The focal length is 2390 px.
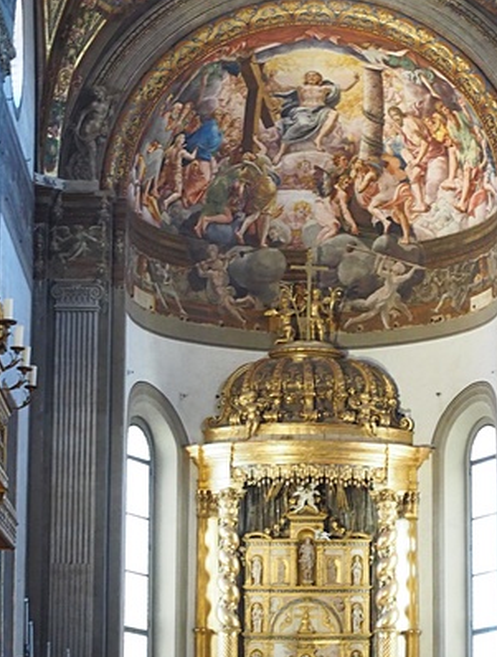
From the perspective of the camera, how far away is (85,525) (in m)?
34.6

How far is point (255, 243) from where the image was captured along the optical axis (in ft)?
127

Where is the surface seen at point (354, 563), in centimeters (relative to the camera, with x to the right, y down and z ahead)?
(162, 362, 3670)

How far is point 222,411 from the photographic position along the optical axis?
1457 inches

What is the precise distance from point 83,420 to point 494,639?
7258mm

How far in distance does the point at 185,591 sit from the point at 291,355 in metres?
4.03

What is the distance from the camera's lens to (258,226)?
1529 inches

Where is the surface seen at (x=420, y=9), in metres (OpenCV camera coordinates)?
(2.61, -4.86, 36.31)

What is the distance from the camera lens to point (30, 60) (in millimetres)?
34788

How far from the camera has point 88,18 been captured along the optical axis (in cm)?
3538

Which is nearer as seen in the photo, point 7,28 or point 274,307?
point 7,28

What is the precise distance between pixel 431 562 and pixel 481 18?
28.0ft

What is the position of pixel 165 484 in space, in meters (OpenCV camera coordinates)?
(-1.30, 2.45, 37.64)

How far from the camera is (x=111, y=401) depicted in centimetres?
3526

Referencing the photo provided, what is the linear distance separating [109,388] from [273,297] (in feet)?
14.5

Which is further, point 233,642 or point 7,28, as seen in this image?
point 233,642

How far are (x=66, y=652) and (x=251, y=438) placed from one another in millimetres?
4863

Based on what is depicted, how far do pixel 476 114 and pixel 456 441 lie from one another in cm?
524

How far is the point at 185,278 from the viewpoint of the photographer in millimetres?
38197

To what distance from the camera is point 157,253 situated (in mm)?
37683
